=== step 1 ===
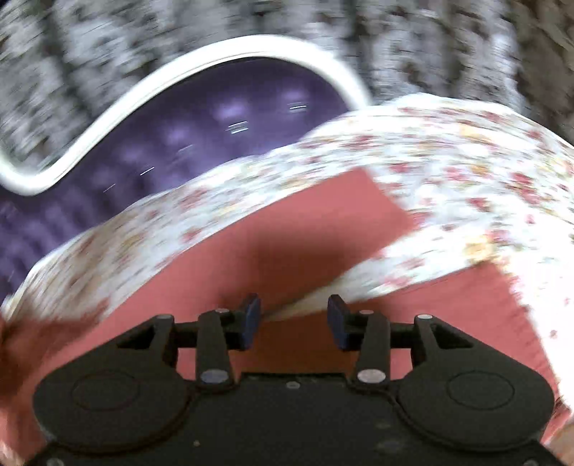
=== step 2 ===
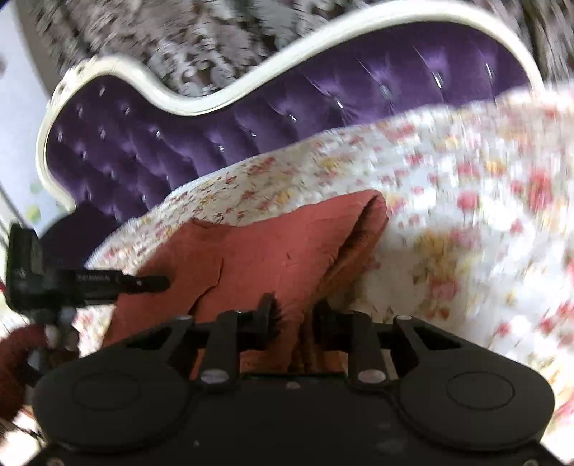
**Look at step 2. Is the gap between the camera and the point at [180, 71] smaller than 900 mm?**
Yes

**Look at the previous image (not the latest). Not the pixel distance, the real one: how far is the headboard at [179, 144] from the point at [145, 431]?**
422 mm

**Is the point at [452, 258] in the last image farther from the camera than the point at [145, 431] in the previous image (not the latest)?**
Yes

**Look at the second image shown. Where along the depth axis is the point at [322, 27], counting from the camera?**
380 mm

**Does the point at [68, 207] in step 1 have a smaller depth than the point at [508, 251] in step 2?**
No

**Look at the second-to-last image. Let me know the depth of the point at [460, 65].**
372 mm

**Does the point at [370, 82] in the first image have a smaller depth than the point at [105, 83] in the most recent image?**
Yes

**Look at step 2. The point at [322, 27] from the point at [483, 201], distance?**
416 mm

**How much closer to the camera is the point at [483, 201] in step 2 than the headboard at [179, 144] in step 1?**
185 mm

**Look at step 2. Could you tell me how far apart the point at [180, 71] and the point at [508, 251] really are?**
705 mm

